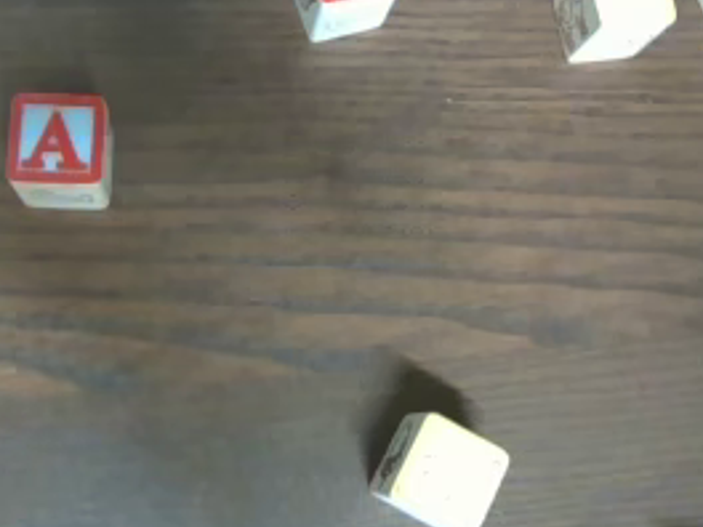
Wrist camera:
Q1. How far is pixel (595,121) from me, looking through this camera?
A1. 34.3 centimetres

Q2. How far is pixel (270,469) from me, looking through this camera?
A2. 29.2 centimetres

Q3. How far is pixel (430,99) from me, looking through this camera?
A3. 33.1 centimetres

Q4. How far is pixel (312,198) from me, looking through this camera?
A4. 31.5 centimetres

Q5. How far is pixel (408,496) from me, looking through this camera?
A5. 26.9 centimetres

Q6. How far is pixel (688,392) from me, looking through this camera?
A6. 32.7 centimetres

